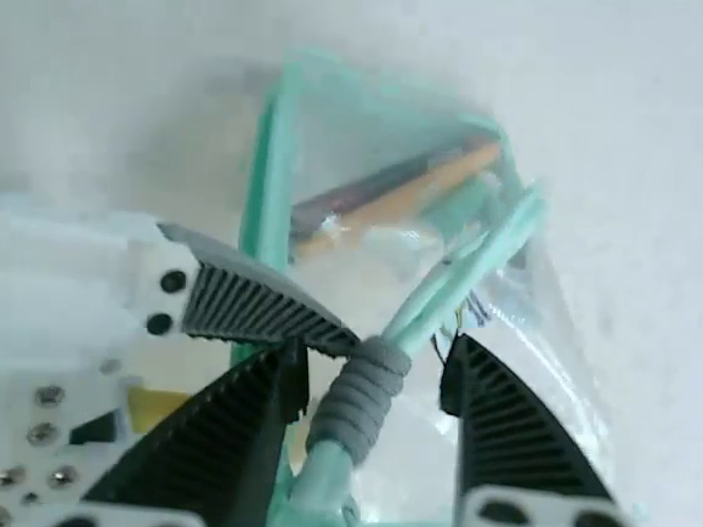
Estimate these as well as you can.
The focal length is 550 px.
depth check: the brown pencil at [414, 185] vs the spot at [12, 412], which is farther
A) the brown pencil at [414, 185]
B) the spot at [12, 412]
A
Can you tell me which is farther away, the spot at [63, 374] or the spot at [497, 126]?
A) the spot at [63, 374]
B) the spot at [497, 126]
B
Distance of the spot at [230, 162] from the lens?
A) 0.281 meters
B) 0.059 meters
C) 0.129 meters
A
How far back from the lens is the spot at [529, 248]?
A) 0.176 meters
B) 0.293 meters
B
